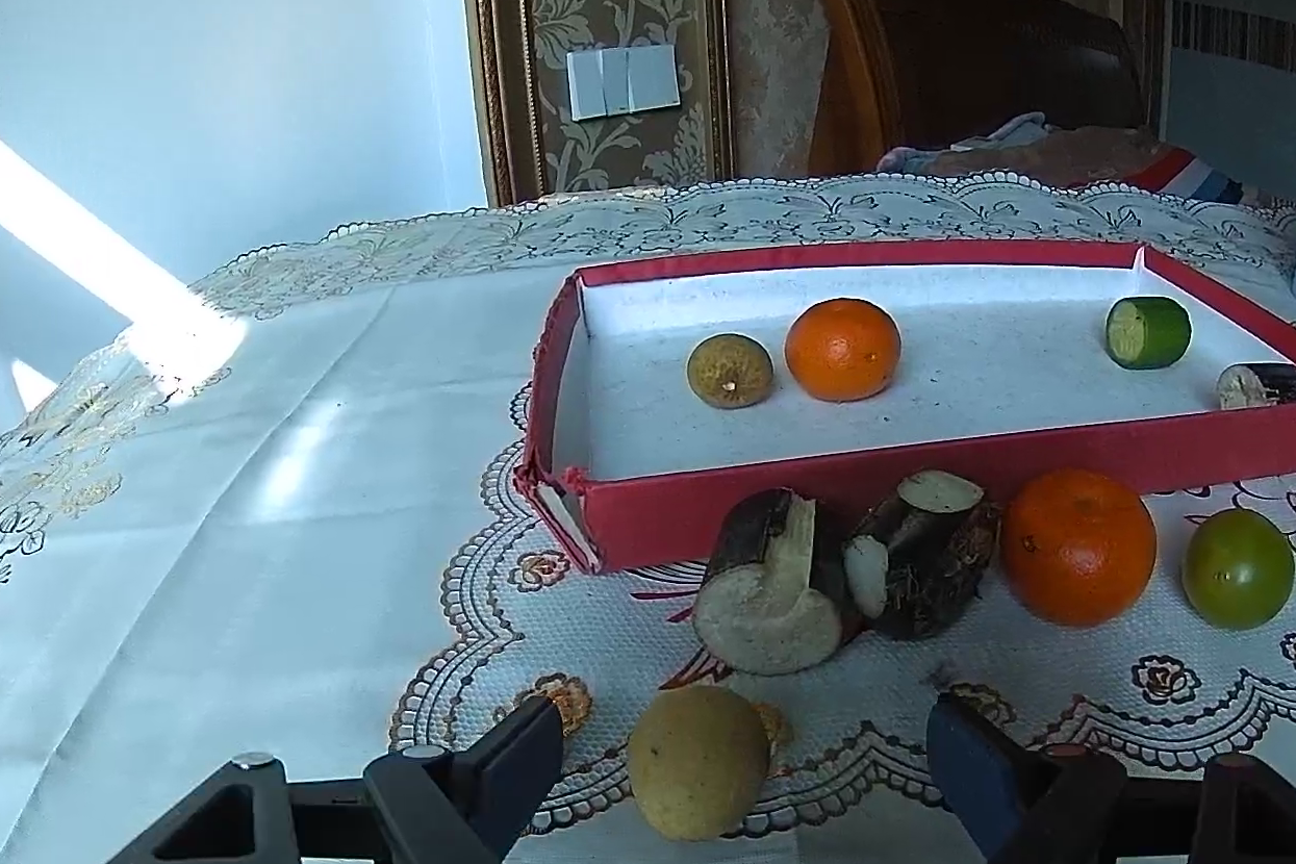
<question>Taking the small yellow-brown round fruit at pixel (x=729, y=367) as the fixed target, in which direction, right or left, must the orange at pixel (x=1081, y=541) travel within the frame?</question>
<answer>left</answer>
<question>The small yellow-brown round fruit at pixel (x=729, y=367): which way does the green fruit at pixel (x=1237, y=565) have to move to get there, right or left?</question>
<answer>left</answer>
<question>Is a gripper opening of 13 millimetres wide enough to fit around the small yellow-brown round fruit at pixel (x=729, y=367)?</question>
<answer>no</answer>
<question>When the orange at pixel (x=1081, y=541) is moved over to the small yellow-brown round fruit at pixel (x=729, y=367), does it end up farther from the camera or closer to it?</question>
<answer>farther</answer>
